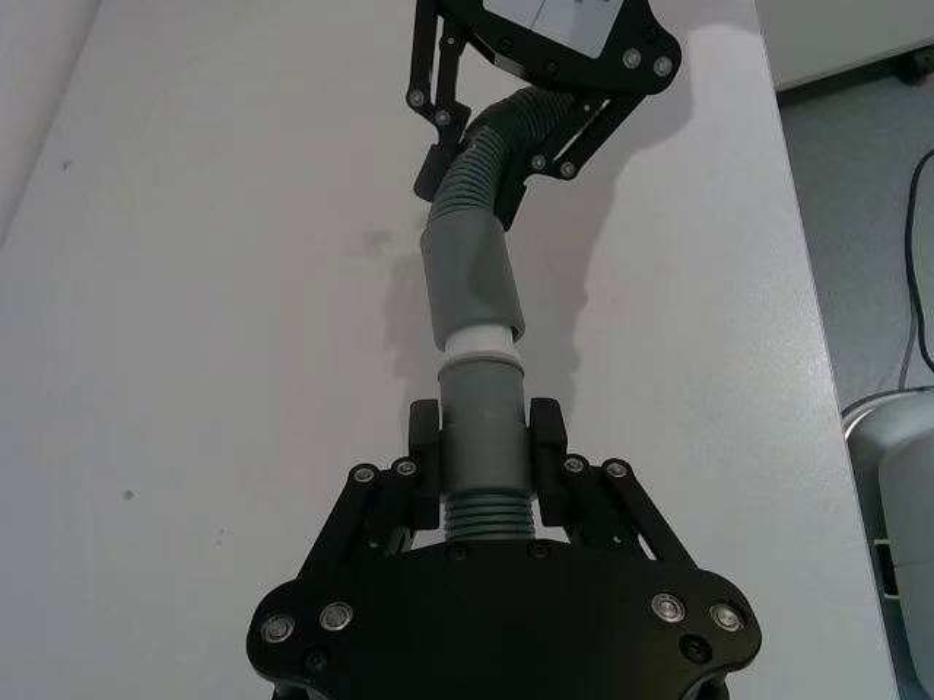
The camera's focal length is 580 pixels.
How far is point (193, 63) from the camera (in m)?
0.445
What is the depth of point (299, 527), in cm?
25.5
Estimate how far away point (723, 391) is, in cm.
24.7
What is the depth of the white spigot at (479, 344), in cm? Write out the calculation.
Physical size ≈ 2.0 cm
Opposite edges: (445, 344), (512, 344)
Size in the image = 512 − 445 = 67 px
Distance = focal length × physical size ÷ size in the image = 580 × 2.0 ÷ 67 = 17.3 cm
